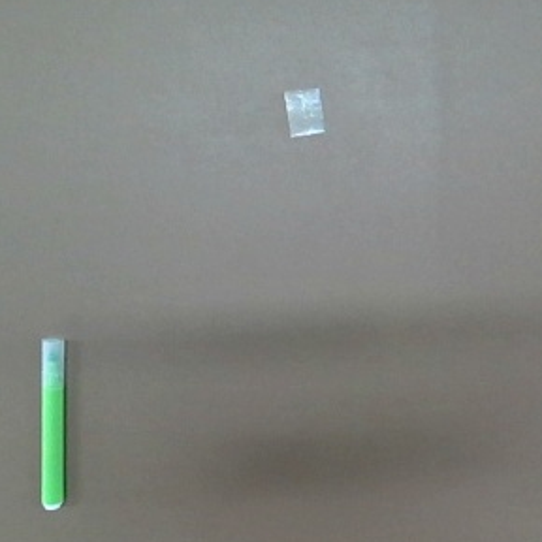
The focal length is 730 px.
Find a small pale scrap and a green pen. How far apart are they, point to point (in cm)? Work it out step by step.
Small pale scrap: at (303, 102), depth: about 49.8 cm
Green pen: at (51, 347), depth: about 53.0 cm
Gap in the image plane: about 25.0 cm
Depth gap = 53.0 - 49.8 = 3.2 cm
Straight-line distance = sqrt(gap in the image plane^2 + depth gap^2) = sqrt(25.0^2 + 3.2^2) = 25.2 cm
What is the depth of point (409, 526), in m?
0.573
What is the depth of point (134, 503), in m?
0.562
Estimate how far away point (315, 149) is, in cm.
50.5
